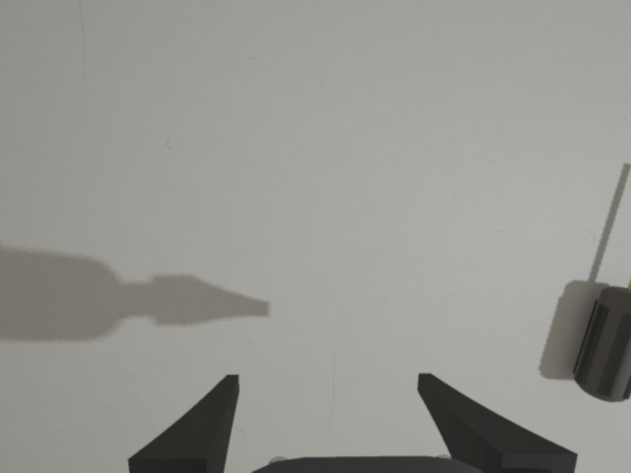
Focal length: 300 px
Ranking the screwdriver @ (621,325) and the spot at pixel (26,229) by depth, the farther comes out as the screwdriver @ (621,325).
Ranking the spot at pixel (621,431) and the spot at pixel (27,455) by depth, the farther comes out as the spot at pixel (621,431).
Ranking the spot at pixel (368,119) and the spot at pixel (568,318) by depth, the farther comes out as the spot at pixel (568,318).
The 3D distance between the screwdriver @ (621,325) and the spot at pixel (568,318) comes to 0.8 inches.
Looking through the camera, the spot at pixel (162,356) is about 6.3 inches away.
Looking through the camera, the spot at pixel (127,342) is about 6.1 inches away.
